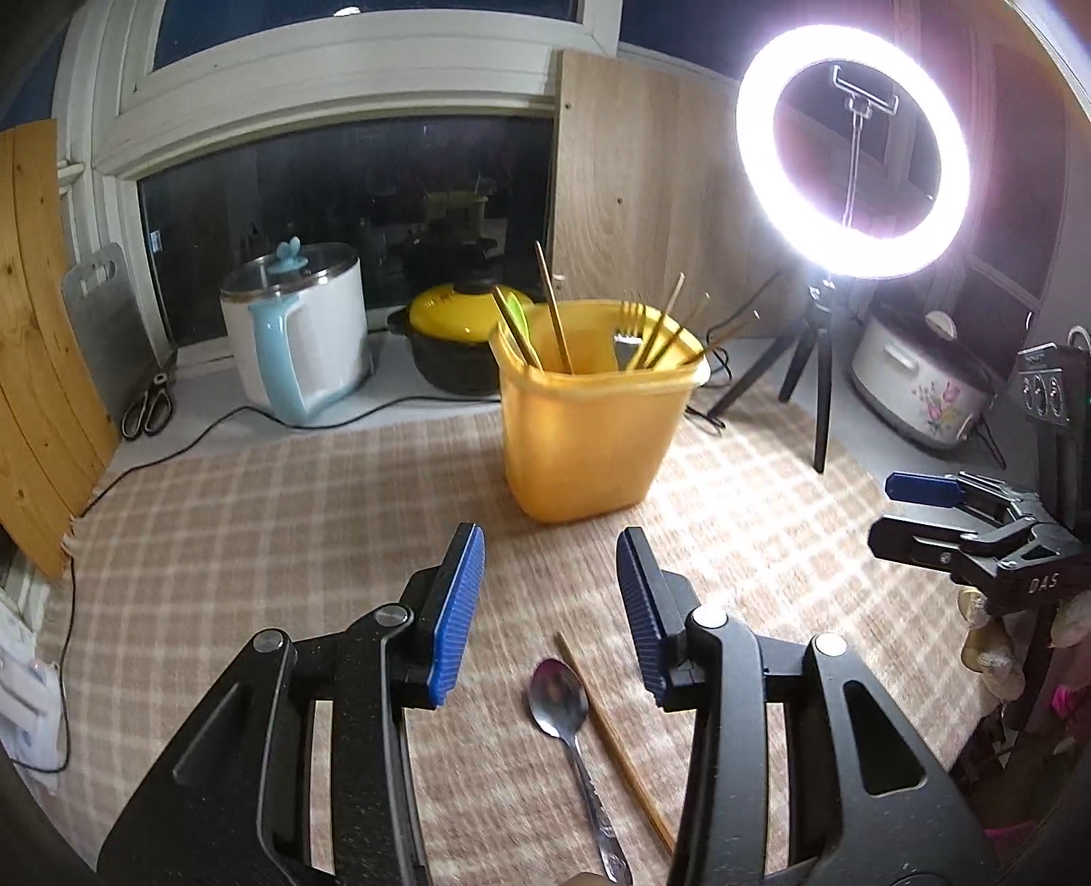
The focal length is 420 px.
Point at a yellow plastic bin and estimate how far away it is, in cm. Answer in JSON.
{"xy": [587, 435], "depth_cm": 26.4}
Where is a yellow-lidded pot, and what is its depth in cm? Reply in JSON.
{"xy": [457, 332], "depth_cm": 40.4}
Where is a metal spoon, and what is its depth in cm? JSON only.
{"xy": [570, 723], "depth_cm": 20.5}
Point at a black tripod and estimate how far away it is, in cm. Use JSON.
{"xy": [822, 322], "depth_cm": 35.5}
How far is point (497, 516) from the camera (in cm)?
33.2
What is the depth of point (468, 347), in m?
0.405
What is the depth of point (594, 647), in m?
0.251
